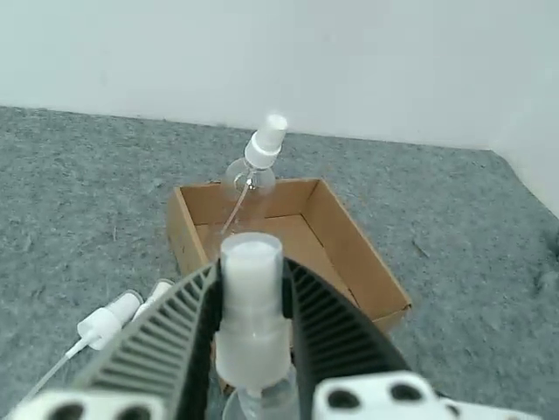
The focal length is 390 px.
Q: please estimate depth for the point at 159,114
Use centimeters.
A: The camera sees the point at 159,114 at a depth of 44.8 cm.
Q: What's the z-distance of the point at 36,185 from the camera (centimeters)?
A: From the lens, the point at 36,185 is about 33.2 cm away.
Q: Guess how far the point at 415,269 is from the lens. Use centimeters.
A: Measured from the camera, the point at 415,269 is 41.3 cm away.
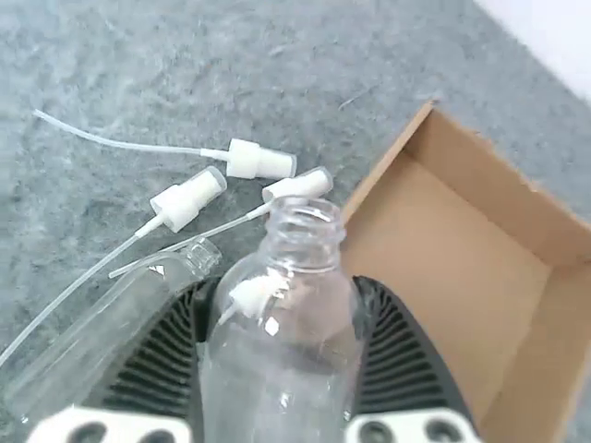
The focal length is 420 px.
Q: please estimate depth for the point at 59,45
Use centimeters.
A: The camera sees the point at 59,45 at a depth of 25.6 cm.
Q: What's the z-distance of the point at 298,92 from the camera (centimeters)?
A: From the lens, the point at 298,92 is about 28.6 cm away.
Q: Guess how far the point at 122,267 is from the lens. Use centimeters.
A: Measured from the camera, the point at 122,267 is 22.2 cm away.
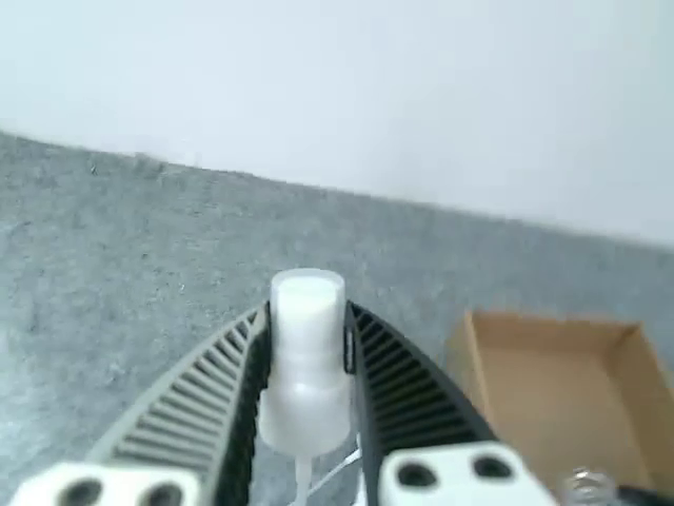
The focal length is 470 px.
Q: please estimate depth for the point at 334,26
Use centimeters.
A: The camera sees the point at 334,26 at a depth of 37.1 cm.
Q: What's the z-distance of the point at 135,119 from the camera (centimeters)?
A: From the lens, the point at 135,119 is about 43.7 cm away.
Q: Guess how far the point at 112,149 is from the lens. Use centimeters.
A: Measured from the camera, the point at 112,149 is 46.1 cm away.
